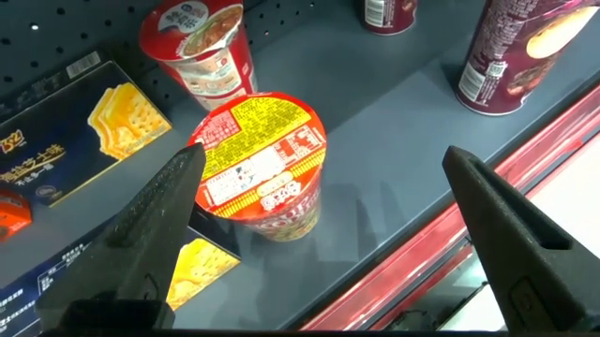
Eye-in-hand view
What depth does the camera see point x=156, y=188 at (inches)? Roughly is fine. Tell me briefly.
Estimated at 4 in.
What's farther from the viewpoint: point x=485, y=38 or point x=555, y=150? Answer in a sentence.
Point x=555, y=150 is further.
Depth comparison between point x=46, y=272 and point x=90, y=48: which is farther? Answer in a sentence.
My answer is point x=90, y=48.
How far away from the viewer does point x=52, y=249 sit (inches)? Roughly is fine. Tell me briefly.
Somewhere near 12 in.
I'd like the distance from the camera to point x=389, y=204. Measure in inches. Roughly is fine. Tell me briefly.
Around 11 in.
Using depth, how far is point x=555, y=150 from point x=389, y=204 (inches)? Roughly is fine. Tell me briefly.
~8 in
